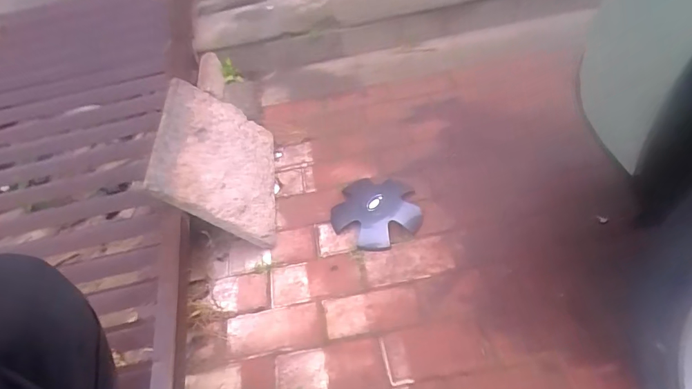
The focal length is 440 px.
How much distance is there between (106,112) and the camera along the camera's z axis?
120.8 cm

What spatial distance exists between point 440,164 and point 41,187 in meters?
0.968

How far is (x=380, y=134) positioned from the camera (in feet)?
4.052

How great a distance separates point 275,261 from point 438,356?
0.388 metres

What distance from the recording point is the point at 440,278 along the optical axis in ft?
3.007

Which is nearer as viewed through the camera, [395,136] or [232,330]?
[232,330]

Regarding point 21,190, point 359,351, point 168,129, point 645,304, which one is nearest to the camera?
point 645,304

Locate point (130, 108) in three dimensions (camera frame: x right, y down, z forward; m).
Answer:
(-0.573, -0.229, 1.184)

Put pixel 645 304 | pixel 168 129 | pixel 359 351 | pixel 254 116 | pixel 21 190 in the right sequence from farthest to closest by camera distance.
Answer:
pixel 254 116
pixel 21 190
pixel 168 129
pixel 359 351
pixel 645 304

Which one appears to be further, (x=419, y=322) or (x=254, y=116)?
(x=254, y=116)

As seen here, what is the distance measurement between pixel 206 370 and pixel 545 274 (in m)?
0.689

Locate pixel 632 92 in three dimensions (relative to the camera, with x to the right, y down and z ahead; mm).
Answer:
(524, -187, 814)

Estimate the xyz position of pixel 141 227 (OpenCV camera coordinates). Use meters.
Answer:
(-0.403, 0.065, 0.879)

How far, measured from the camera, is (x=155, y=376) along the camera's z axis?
2.248 feet

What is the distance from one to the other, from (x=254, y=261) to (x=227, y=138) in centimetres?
29.2

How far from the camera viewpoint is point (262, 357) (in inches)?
32.85

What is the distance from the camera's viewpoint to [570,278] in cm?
89.2

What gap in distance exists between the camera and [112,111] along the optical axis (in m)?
1.209

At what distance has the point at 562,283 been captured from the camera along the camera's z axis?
88.6cm

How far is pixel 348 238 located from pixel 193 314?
358 mm

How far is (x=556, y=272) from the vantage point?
900 millimetres

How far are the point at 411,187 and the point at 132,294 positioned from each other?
666 millimetres

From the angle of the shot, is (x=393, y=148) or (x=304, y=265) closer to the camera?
(x=304, y=265)
